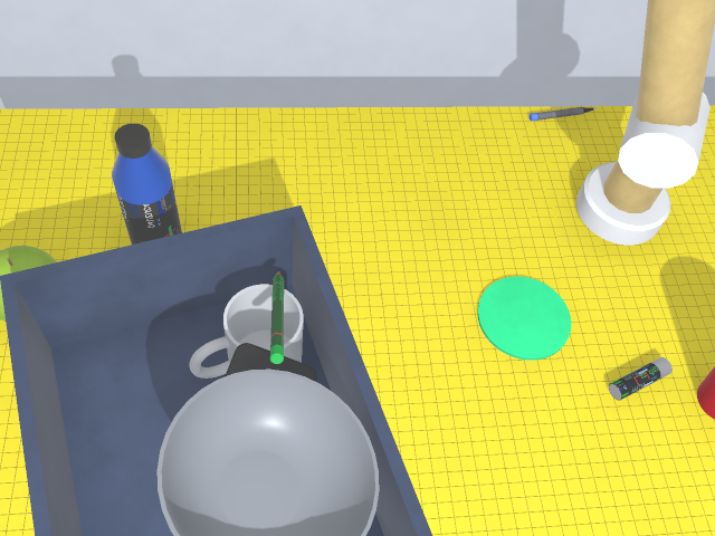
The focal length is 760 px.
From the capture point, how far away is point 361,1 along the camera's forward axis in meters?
1.07

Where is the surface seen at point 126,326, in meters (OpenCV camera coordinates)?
(-0.224, 0.057, 0.739)

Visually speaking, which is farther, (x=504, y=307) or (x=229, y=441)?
(x=504, y=307)

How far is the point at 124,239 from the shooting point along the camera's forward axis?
800 mm

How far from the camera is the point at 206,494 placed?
1.849 feet

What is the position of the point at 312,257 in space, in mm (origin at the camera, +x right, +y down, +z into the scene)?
(-39, -9, 663)

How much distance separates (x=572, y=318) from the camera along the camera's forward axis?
791 mm

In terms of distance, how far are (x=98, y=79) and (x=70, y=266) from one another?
23.66 inches

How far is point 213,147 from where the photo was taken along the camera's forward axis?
0.88m

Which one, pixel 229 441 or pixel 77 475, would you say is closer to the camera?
pixel 229 441

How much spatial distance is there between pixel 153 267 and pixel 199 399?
0.16m

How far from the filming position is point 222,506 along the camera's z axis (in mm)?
563

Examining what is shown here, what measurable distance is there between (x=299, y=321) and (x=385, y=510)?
0.17 m

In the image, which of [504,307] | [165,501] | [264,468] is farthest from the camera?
[504,307]

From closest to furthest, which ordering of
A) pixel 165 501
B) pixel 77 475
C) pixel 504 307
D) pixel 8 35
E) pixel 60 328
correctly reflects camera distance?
pixel 165 501 < pixel 77 475 < pixel 60 328 < pixel 504 307 < pixel 8 35

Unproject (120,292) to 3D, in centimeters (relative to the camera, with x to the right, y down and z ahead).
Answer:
(-21.4, 2.2, 68.8)

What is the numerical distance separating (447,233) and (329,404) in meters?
0.31

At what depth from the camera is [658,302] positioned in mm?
811

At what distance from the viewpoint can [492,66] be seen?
119.4 cm

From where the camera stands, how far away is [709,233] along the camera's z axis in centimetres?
86.8

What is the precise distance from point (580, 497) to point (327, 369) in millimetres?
256

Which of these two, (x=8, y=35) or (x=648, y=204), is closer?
(x=648, y=204)

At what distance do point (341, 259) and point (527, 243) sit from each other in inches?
8.19
